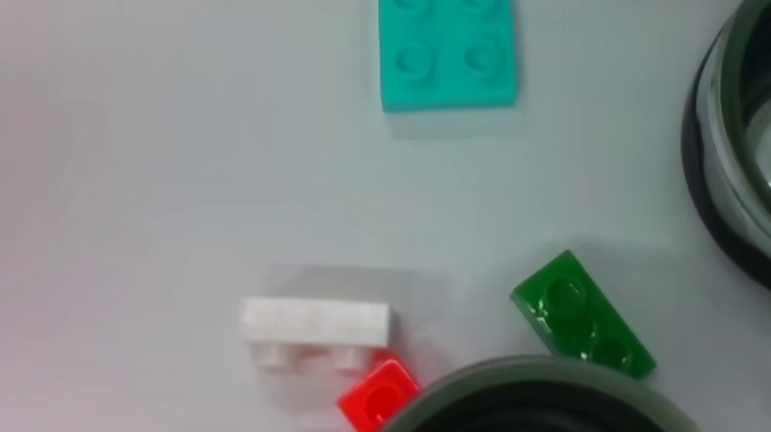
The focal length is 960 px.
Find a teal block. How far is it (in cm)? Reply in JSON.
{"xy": [449, 38], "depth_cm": 22.8}
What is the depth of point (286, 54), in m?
0.233
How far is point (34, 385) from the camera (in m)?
0.208
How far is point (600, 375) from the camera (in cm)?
18.0
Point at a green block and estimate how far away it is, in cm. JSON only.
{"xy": [582, 315], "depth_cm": 21.0}
